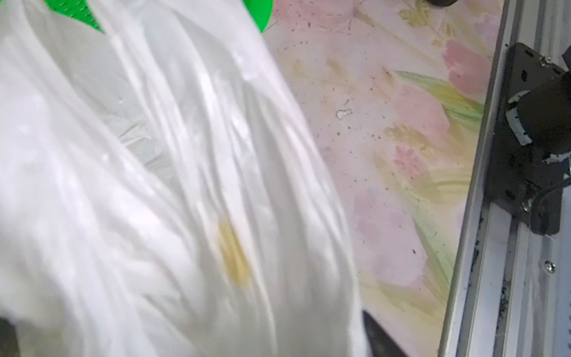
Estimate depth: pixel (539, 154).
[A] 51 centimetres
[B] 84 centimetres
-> A
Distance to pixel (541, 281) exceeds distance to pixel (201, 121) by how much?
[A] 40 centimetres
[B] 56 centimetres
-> A
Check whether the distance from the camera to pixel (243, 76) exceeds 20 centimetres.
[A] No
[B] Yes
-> A
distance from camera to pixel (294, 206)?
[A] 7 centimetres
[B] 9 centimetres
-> B
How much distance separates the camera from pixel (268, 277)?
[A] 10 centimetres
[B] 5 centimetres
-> A
